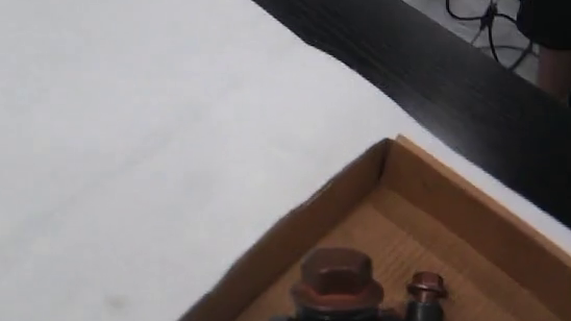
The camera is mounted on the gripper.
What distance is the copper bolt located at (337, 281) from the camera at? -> 10.4 centimeters
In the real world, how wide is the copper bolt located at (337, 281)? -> 1.5 centimeters
